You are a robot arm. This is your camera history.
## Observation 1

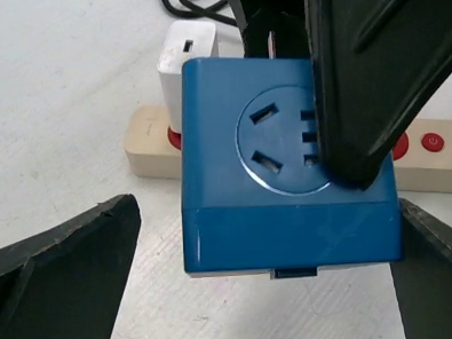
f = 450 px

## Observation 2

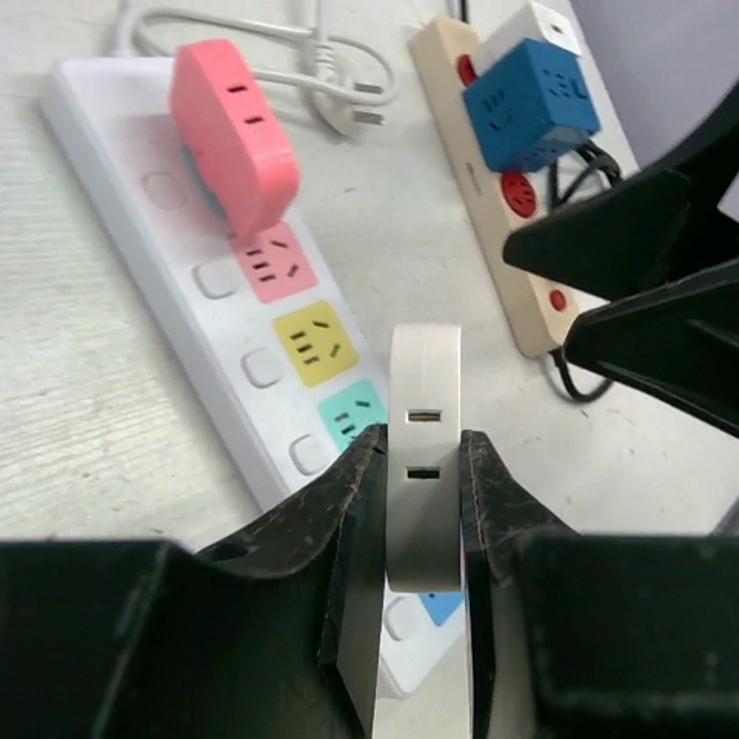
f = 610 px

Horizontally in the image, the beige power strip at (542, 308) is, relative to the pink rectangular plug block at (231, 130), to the right.
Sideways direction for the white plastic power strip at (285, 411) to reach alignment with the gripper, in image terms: right.
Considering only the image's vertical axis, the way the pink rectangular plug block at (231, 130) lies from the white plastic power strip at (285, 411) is up.
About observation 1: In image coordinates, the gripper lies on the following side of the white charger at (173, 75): right.
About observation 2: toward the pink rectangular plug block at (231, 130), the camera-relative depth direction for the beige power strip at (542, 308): closer
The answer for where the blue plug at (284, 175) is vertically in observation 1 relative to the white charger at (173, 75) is down.
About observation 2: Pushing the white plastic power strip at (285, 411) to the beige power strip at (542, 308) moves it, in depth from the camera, farther
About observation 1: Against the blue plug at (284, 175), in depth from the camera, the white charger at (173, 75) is farther.
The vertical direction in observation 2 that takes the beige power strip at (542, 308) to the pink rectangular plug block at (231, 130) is up.
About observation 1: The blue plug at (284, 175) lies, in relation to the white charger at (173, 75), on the right side of it in the image.
